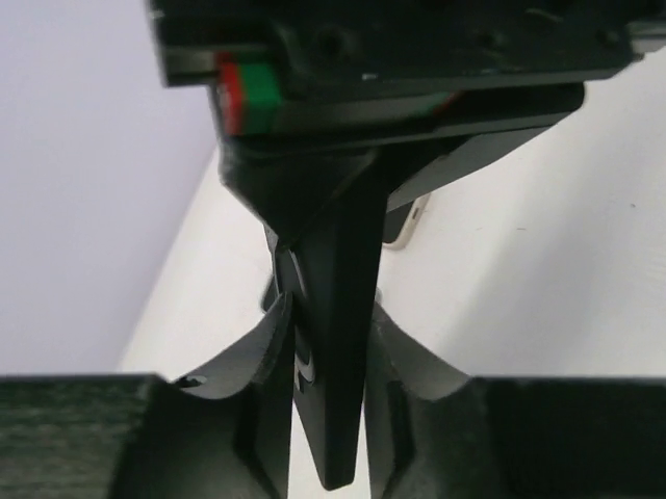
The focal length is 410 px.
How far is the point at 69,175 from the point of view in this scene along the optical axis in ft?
1.839

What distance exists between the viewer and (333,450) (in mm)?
133

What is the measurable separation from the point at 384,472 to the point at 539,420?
0.187 ft

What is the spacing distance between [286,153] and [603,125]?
294 mm

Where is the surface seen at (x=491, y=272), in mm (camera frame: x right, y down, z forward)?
(118, 13, 308)

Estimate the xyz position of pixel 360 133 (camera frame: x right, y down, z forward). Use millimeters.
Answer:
(5, -25, 84)

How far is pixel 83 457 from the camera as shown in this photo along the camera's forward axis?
30mm

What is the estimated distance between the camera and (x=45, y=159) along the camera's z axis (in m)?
0.538

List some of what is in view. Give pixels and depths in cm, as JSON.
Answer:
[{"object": "dark flat slab", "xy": [335, 344], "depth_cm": 11.1}]

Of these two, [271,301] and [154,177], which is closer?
[271,301]

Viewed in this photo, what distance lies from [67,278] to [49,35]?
32.5 centimetres

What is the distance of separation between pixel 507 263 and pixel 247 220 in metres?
0.353

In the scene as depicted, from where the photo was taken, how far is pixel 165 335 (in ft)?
1.990

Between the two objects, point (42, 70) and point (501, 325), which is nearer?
point (501, 325)

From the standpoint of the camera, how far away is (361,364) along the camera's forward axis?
0.388 ft

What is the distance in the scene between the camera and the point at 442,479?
0.164 feet

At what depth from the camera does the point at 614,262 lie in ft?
0.843

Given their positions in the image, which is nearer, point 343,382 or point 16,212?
point 343,382
